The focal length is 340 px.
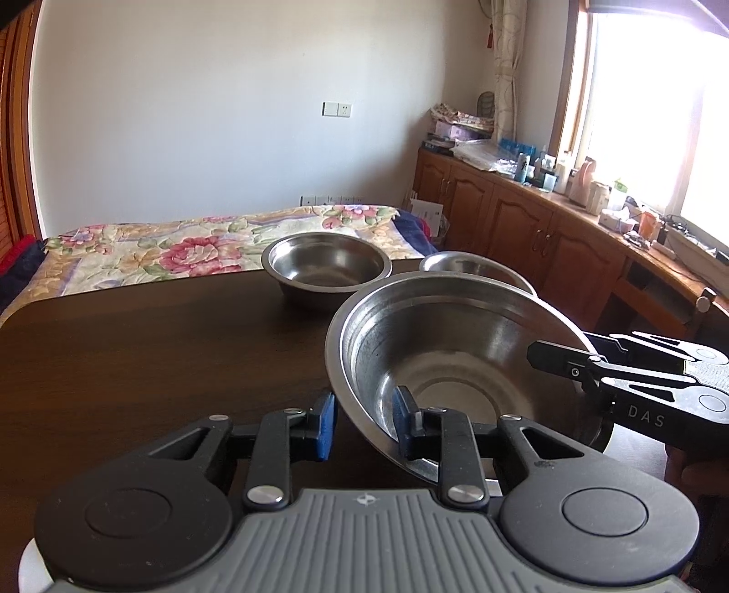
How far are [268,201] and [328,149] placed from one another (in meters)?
0.476

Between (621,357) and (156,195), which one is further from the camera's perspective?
(156,195)

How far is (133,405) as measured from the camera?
20.6 centimetres

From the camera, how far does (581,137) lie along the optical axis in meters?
1.394

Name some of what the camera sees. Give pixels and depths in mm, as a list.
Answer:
- floral quilt (182,246): 972 mm
- broad flat lip (325,269): 380 mm

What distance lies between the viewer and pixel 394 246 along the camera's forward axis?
3.805 ft

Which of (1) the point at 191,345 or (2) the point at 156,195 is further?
(2) the point at 156,195

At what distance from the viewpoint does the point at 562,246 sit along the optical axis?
46.98 inches

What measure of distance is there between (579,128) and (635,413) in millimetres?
1924

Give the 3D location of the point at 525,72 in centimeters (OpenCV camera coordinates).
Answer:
(92.2, -144.8, 146.3)

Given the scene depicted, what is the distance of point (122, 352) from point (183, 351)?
2.45 inches

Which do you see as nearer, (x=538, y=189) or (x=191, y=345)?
(x=191, y=345)

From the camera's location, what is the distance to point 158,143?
1.425 metres

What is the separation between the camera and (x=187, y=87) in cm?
131.4

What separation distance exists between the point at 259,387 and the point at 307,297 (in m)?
0.098

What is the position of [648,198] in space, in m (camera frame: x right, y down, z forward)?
(1.336, -0.573, 1.142)

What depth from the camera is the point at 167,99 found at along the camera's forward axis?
130.6cm

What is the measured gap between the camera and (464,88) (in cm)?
184.3
